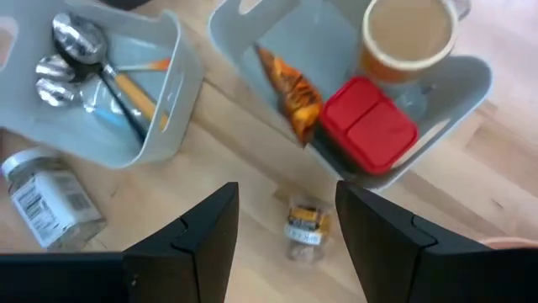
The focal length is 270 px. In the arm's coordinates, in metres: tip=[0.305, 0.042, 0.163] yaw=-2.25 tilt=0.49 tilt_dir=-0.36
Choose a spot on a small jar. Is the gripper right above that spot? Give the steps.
Small jar: pixel (304, 226)
Spot straight below the gripper: (305, 184)
Offset right in the picture ≈ 0.000 m
Offset up in the picture ≈ -0.035 m
Picture right, in the arm's axes = (cos(yaw), sin(yaw)) = (cos(-2.25), sin(-2.25)) = (-0.628, -0.778)
Picture up, in the arm's axes = (-sin(yaw), cos(yaw)) = (0.778, -0.628)
Move = offset right × picture right + offset up × picture up = 0.000 × (-0.628, -0.778) + (-0.035) × (0.778, -0.628) = (-0.027, 0.022) m
New position = tip + move = (0.305, 0.042) + (-0.027, 0.022) = (0.278, 0.064) m
Length of the move = √((-0.027)² + 0.022²) = 0.035 m
Lined up (within 0.02 m)? 0.035 ≥ 0.02, so no
